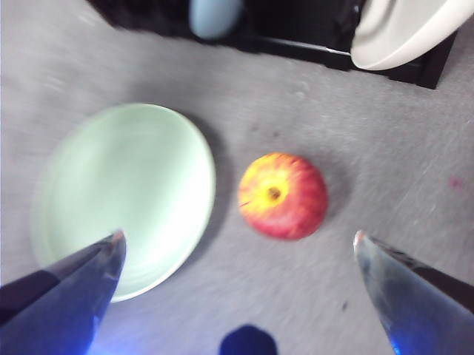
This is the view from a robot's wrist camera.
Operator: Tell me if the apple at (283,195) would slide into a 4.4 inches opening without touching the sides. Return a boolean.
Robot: true
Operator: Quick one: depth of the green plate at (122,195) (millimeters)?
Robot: 361 millimeters
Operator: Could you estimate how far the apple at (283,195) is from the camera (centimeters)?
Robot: 24.9 centimeters
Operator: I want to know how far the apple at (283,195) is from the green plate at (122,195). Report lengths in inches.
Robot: 7.7 inches
